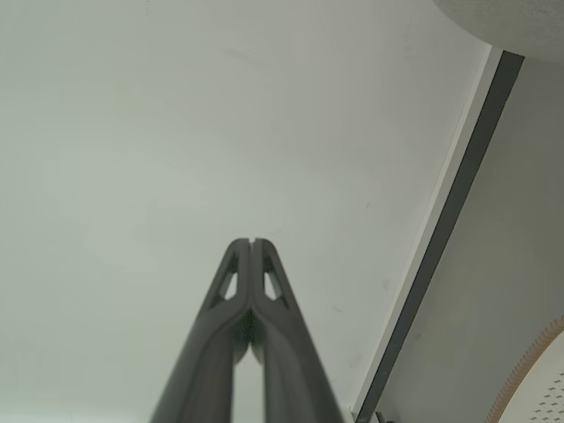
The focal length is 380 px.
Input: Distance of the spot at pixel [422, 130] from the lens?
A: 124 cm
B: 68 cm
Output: B
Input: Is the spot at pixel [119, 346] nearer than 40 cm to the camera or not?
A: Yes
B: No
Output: B
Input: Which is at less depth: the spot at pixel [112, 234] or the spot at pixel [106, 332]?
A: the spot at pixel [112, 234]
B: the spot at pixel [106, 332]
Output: A
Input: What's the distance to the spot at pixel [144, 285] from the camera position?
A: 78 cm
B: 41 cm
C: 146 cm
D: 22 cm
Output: A
